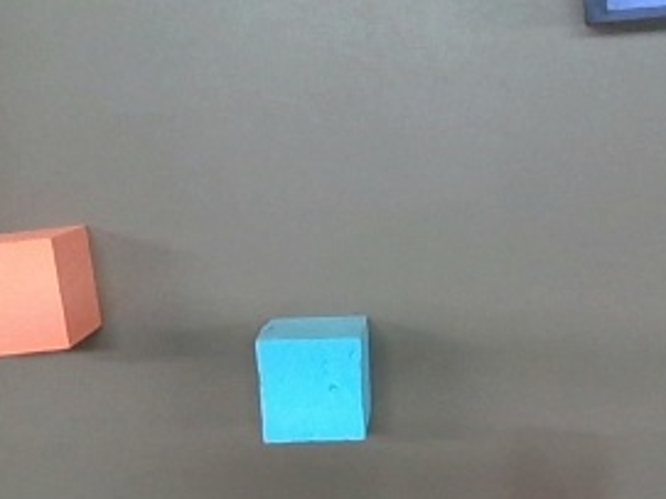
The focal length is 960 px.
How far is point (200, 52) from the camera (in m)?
0.549
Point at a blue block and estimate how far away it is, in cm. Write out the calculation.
Location: (315, 360)
Opposite edges: (260, 381), (370, 377)
Apparent size = √((370 − 260)² + (381 − 377)²) = 110 px
Actual size ≈ 6.0 cm
Depth = focal length × actual size / apparent size = 960 × 6.0 / 110 = 52.4 cm
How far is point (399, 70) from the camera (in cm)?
55.0
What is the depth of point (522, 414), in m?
0.593
